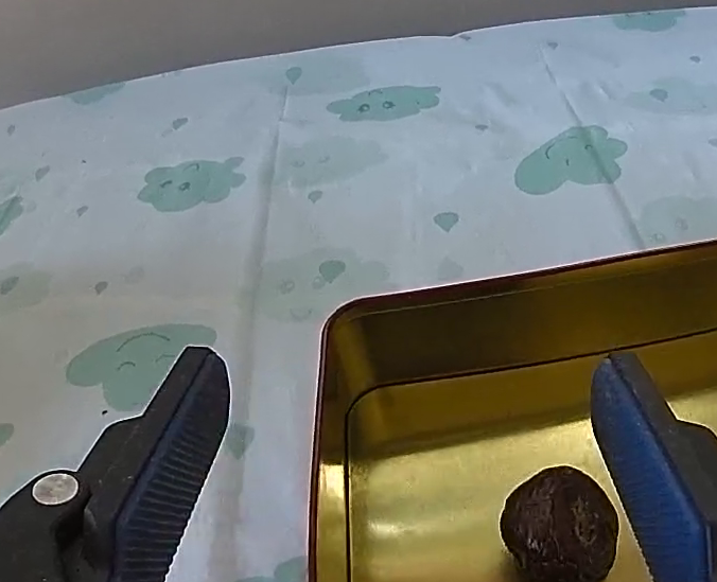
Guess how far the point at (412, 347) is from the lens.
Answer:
22.0cm.
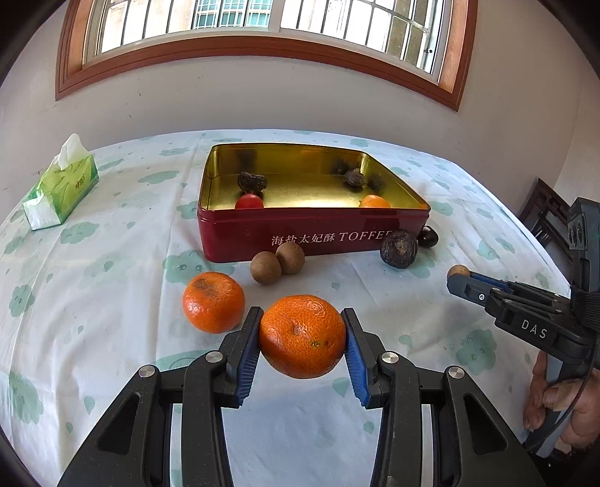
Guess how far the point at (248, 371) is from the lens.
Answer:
8.3cm.
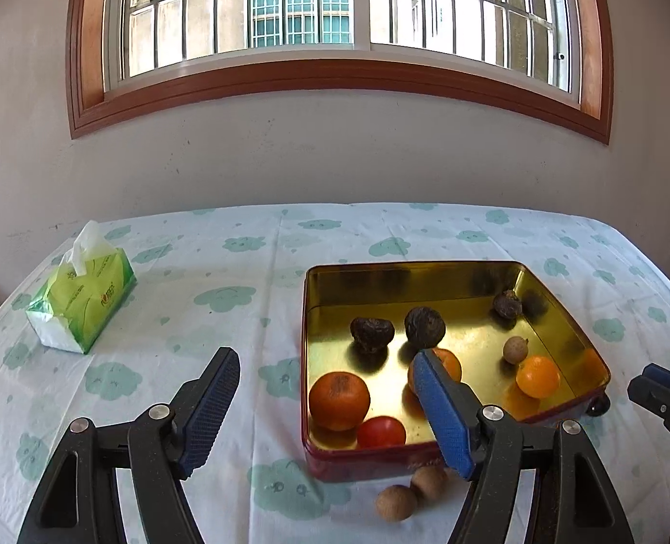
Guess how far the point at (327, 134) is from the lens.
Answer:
58.7cm.
